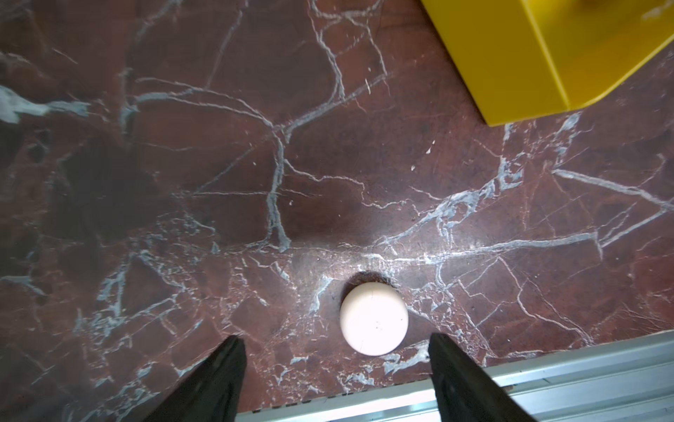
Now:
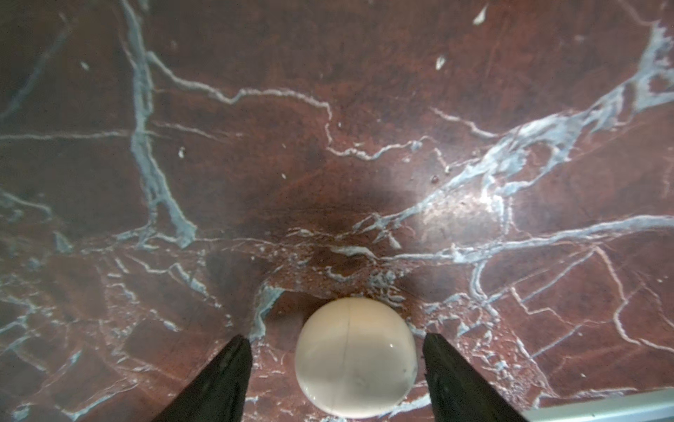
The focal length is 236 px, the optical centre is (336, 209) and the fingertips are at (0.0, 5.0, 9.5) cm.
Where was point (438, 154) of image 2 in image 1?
[414, 207]
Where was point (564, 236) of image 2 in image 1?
[481, 250]
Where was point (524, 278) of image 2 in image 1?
[464, 274]
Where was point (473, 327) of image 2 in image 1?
[440, 305]
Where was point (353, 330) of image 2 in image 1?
[375, 302]
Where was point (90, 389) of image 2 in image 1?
[199, 350]
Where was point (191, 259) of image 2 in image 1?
[284, 259]
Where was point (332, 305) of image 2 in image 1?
[360, 287]
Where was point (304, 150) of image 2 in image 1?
[351, 203]
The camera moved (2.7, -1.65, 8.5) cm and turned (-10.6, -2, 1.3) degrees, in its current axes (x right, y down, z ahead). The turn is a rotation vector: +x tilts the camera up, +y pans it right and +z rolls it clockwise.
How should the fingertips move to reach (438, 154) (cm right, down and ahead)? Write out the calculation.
In image 1: (414, 207)
Lens distortion: small
Corrected for the turn = (414, 207) rotated by (10.6, 2, -1.3) degrees = (424, 161)
Parallax in x = 424 − 438 = -14 px
Pixels from centre = 424 − 336 = 88 px
Depth = (focal length × move right − pixels from centre × move ahead) / parallax = (236 × 2.7 − 88 × 8.5) / (-14) = (637.2 − 748) / (-14) = -110.8 / (-14) = 7.9 cm
Right of the camera ≈ 3.4 cm
Down from the camera ≈ -1.7 cm
Offset = (right, down, depth) − fingertips = (3.4, -1.7, 7.9) − (0.0, 5.0, 9.5) = (3.4, -6.7, -1.6) cm
Would closing now pinch that exact spot? no
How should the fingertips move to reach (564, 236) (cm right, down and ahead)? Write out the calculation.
In image 1: (481, 250)
Lens distortion: small
Corrected for the turn = (481, 250) rotated by (10.6, 2, -1.3) degrees = (491, 203)
Parallax in x = 491 − 564 = -73 px
Pixels from centre = 491 − 336 = 155 px
Depth = (focal length × move right − pixels from centre × move ahead) / parallax = (236 × 2.7 − 155 × 8.5) / (-73) = (637.2 − 1317.5) / (-73) = -680.3 / (-73) = 9.3 cm
Right of the camera = (x − centre x) × depth / focal length = (564 − 336) × 9.3 / 236 = 9.0 cm
Down from the camera = (y − centre y) × depth / focal length = (236 − 209) × 9.3 / 236 = 1.1 cm
Offset = (right, down, depth) − fingertips = (9.0, 1.1, 9.3) − (0.0, 5.0, 9.5) = (9.0, -3.9, -0.2) cm
Would closing now pinch that exact spot? no
